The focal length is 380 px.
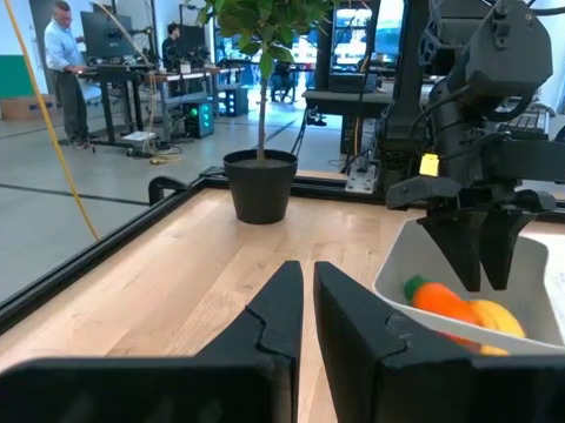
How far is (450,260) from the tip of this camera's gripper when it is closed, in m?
0.29

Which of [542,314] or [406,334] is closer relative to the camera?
[406,334]

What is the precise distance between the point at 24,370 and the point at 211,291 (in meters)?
0.41

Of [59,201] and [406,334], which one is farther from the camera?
[59,201]

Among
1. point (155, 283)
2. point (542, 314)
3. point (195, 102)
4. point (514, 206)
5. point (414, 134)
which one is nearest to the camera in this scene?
point (542, 314)

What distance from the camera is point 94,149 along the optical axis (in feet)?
13.91

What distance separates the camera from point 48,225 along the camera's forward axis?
249.4cm

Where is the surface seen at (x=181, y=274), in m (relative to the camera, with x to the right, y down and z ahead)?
(-0.124, 0.077, 0.464)

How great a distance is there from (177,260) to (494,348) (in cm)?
37.3

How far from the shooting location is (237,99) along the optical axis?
5292mm

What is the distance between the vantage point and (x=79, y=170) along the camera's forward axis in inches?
139.18

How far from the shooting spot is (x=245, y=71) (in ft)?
17.62

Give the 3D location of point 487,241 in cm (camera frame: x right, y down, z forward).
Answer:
(20.0, 2.9, 37.4)

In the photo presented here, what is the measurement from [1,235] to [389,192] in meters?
2.73

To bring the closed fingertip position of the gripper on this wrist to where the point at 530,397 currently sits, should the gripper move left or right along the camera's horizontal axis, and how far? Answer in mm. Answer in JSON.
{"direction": "right", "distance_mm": 16}

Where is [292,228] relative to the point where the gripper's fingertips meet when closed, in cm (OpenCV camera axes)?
(0.7, 0.6, 48.3)

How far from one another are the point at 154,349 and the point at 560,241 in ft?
1.89

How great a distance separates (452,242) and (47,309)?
41.4 cm

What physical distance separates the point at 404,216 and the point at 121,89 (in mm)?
3985

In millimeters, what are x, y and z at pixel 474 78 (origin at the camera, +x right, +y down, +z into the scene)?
(153, -106, 305)

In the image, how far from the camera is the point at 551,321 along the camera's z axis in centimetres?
31.0

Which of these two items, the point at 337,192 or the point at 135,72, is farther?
the point at 135,72

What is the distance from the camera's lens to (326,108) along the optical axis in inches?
44.24

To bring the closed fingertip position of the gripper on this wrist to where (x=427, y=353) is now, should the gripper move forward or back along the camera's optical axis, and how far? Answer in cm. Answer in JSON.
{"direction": "back", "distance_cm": 5.1}

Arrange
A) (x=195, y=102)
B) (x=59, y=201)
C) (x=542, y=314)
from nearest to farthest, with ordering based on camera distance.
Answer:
(x=542, y=314)
(x=59, y=201)
(x=195, y=102)

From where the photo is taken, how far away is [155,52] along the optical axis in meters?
3.89

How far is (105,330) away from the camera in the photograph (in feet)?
1.20
